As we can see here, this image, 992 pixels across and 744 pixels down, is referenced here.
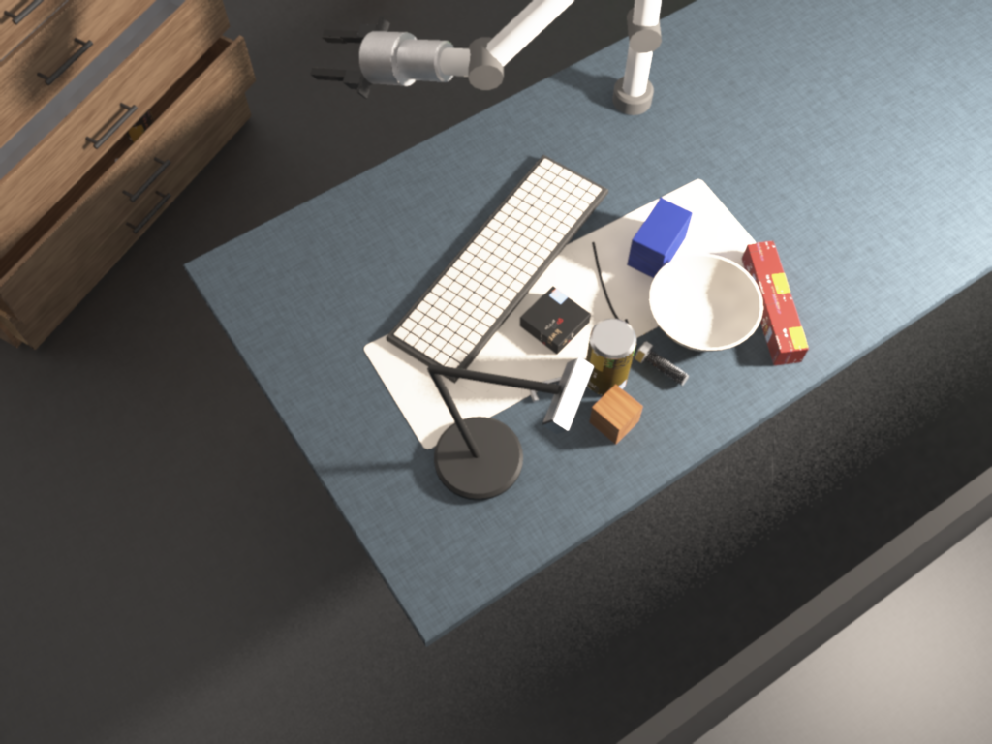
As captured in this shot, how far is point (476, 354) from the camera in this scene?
157.1 cm

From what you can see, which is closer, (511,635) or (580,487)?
(580,487)

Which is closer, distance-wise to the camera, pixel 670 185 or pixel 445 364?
pixel 445 364

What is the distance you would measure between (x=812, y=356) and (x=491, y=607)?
809 mm

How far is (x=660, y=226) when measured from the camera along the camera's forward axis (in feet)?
5.280

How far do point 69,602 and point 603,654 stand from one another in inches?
40.81

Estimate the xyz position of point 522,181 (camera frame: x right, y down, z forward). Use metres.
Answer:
(0.044, -0.316, 1.722)

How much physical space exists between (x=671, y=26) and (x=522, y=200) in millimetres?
495

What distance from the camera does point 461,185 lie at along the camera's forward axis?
5.699 ft

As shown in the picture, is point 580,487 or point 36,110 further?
point 36,110

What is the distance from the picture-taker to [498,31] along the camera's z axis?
2730 millimetres

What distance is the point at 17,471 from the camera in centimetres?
214.3

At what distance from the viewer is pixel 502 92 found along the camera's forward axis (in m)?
2.630

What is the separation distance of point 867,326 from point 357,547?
1054 mm

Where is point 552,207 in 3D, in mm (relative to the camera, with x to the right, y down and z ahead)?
(92, -268, 1693)

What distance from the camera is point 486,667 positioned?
1958mm

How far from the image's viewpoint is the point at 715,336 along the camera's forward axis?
1594 mm
